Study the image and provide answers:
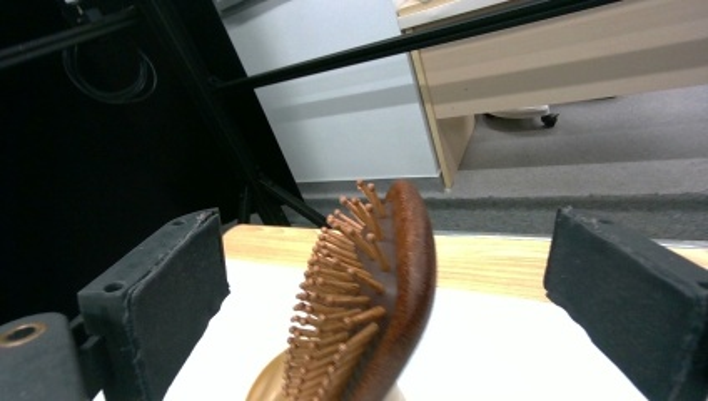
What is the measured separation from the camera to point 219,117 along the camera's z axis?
4.523 ft

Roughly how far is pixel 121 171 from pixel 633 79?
1.67 metres

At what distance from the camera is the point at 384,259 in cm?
12.4

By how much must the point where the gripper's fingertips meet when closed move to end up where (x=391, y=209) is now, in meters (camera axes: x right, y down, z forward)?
(0.005, -0.003, 0.022)

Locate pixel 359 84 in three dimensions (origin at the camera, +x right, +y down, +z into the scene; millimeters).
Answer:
(26, -443, 1388)

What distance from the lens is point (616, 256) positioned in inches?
2.88

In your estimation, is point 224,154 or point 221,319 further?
point 224,154

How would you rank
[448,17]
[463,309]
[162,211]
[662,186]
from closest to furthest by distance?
[463,309], [448,17], [662,186], [162,211]

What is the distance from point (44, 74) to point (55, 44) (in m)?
0.10

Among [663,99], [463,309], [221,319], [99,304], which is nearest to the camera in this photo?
[99,304]

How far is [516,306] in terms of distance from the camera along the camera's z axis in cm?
31.5

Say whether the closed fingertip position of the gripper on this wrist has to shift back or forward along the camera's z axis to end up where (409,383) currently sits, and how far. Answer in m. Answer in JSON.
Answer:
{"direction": "forward", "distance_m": 0.178}

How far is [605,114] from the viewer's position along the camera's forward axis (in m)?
1.60

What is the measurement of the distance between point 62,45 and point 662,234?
5.996ft

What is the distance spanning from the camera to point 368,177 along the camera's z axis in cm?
165.8

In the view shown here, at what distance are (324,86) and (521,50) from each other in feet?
2.37

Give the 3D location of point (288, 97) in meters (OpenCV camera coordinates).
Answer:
(-0.281, -0.442, 1.569)

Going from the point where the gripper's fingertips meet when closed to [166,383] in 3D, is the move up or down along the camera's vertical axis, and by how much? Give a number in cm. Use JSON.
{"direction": "down", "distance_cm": 3.0}

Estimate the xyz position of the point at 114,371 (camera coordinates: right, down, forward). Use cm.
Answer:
(-4.2, 3.0, 6.4)

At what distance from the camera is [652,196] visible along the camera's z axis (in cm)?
115.2

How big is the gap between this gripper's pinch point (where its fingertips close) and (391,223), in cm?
1.4

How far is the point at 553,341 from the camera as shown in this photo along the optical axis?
0.28 m

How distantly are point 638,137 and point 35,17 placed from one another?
82.15 inches

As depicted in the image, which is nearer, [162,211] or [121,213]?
[121,213]

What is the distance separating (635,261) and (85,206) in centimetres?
143.1

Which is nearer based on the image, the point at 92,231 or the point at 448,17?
the point at 448,17

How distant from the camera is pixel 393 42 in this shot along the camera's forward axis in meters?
0.94
